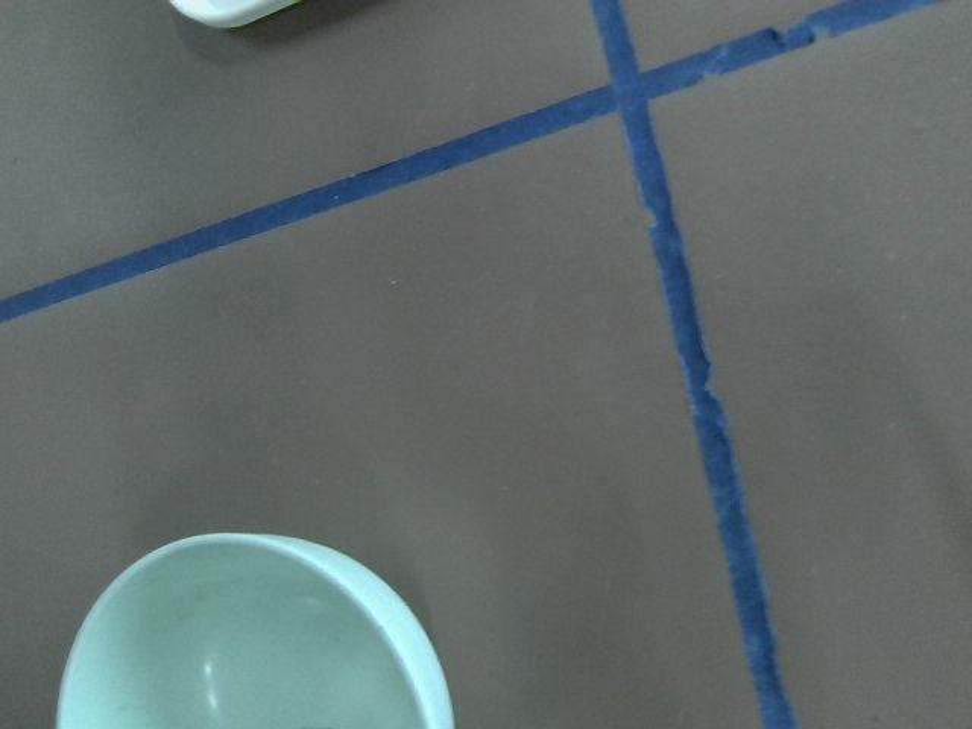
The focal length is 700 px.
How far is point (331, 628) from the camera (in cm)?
25.3
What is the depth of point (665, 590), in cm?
23.2
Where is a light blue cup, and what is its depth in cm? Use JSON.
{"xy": [228, 631], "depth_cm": 25.9}
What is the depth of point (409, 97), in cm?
26.5
